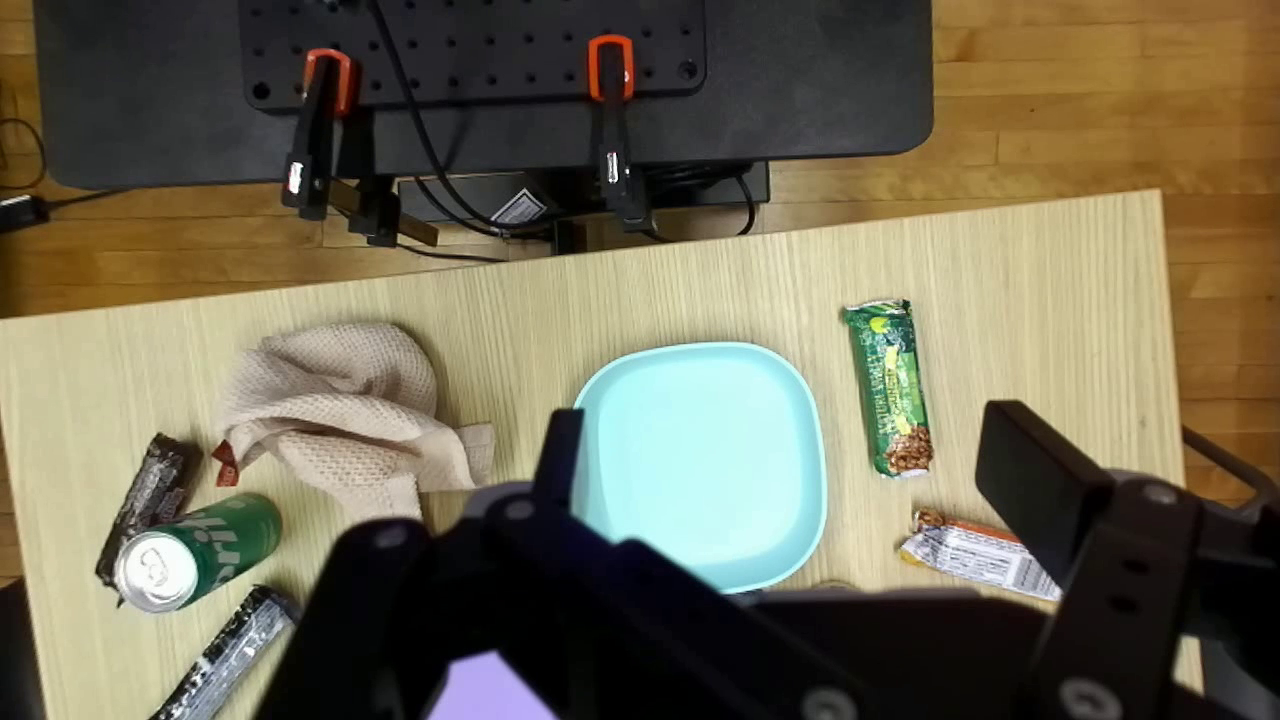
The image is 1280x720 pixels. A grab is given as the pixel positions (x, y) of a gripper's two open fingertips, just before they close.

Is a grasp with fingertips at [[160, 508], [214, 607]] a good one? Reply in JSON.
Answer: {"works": true}

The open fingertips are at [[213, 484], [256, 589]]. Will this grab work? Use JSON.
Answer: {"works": false, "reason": "slips"}

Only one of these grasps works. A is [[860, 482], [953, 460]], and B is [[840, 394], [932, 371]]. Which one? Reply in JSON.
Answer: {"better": "B", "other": "slips"}

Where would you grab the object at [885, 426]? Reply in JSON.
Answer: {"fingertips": [[846, 393], [927, 381]]}

